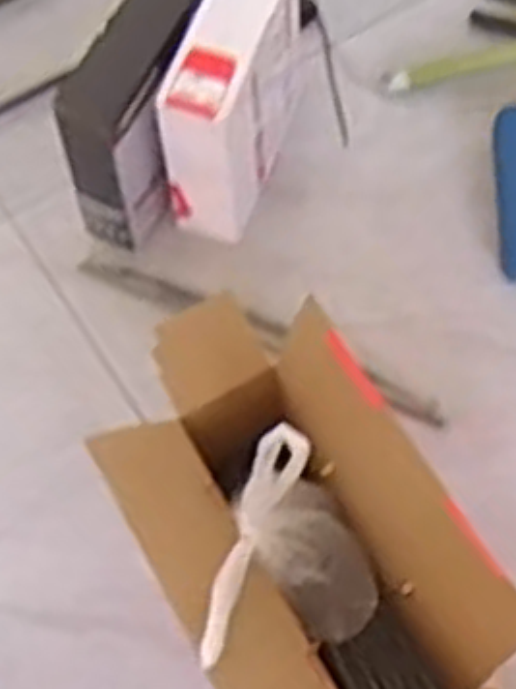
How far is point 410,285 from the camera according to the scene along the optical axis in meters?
1.524

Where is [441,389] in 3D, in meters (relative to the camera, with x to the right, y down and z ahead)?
(0.216, 0.053, 1.478)

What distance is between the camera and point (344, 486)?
1174 mm

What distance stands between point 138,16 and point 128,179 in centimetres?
17.6

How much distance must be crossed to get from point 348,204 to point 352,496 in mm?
531

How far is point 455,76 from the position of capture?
66.55 inches

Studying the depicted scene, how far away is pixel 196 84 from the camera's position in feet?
4.502

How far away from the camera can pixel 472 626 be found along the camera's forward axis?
1057mm

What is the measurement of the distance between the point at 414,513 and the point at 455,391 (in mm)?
436

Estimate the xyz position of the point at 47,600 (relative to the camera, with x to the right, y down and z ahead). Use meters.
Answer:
(-0.227, 0.277, 1.384)

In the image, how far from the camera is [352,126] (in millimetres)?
1638

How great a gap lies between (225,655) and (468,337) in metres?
0.593

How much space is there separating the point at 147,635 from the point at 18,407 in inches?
12.56

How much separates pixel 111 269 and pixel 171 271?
2.91 inches

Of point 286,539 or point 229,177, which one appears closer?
point 286,539

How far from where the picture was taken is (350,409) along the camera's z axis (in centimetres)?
110.0

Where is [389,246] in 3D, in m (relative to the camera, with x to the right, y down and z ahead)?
(0.162, -0.120, 1.548)

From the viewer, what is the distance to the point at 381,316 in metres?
1.512

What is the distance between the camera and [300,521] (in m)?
1.120
